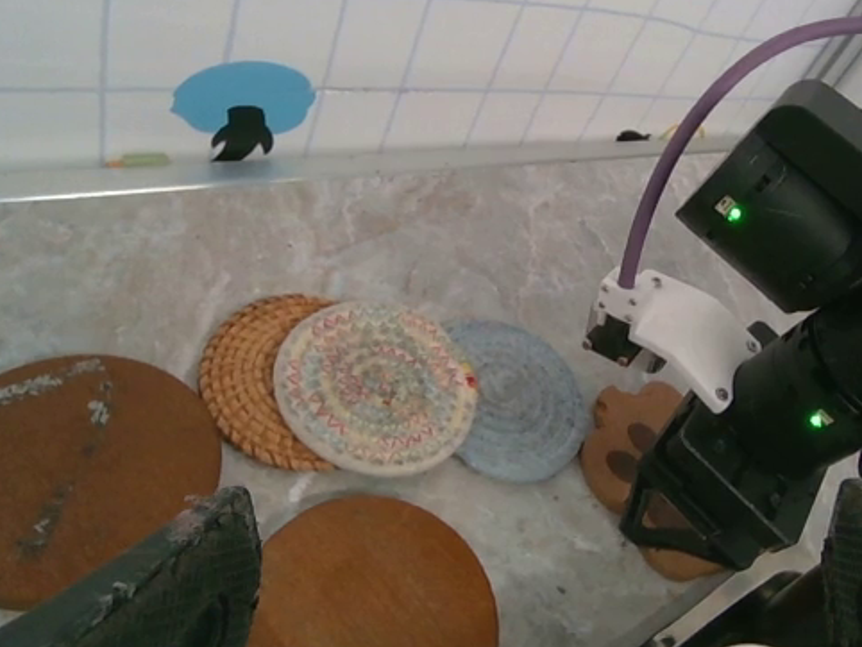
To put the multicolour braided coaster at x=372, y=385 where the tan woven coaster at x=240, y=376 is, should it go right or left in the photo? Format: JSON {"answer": "left"}
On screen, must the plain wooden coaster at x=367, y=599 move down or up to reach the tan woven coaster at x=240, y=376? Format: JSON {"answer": "up"}
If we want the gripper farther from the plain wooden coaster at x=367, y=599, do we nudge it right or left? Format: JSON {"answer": "right"}
